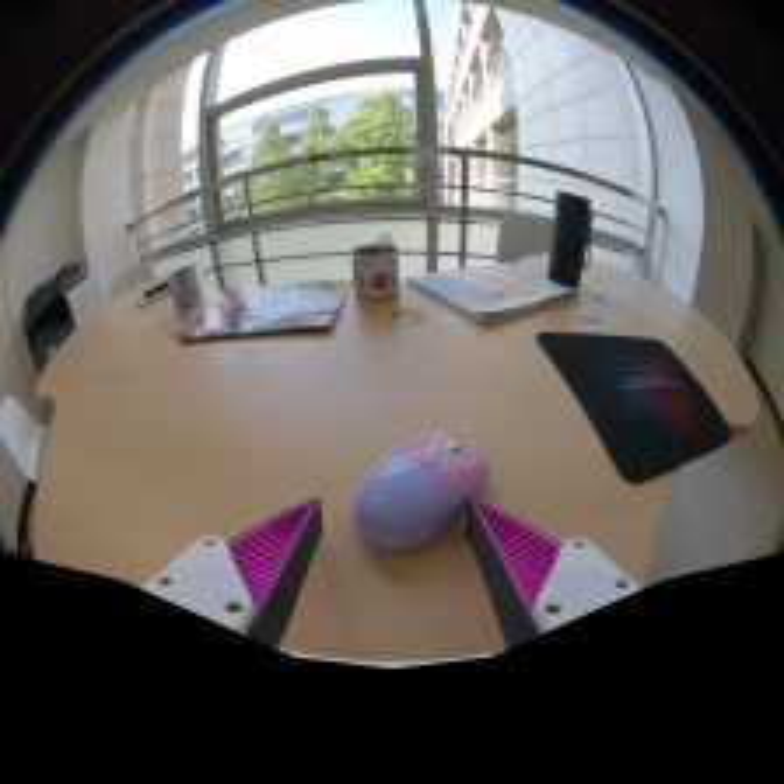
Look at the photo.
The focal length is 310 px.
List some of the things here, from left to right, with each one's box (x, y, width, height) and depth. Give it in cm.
white mug: [168, 266, 35, 52]; 52.6 cm
magazine: [178, 280, 172, 63]; 47.3 cm
purple computer mouse: [354, 430, 136, 120]; 17.3 cm
white mug: [354, 245, 45, 56]; 42.8 cm
magazine: [406, 262, 172, 60]; 49.2 cm
white chair: [497, 214, 56, 48]; 114.4 cm
black cylindrical speaker: [550, 192, 42, 95]; 47.5 cm

